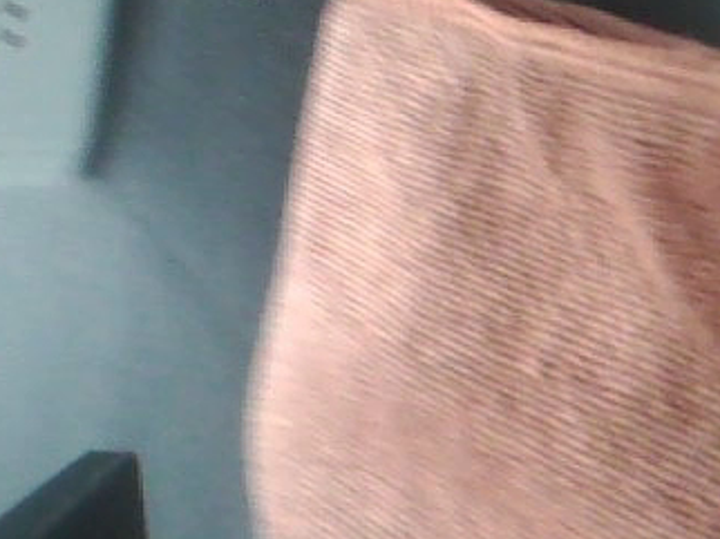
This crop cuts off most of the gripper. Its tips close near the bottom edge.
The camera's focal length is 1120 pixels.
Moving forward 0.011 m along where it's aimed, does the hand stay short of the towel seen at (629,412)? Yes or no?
Yes
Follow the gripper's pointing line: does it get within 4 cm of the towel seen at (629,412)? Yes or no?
Yes
